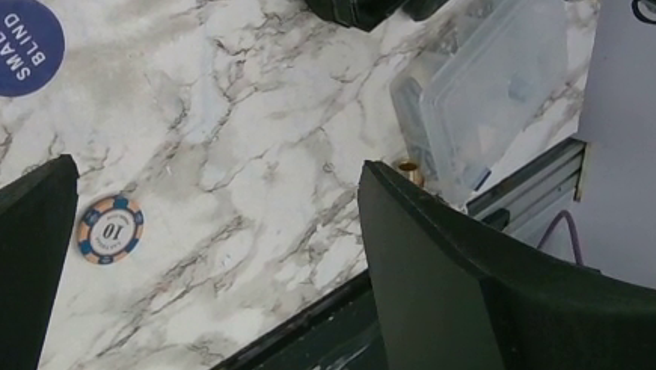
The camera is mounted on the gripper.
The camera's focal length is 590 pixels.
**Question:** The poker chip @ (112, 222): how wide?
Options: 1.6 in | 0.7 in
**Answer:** 1.6 in

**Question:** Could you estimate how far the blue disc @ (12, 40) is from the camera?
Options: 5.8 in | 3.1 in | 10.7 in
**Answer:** 10.7 in

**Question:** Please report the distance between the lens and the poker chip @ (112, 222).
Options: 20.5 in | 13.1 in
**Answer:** 13.1 in

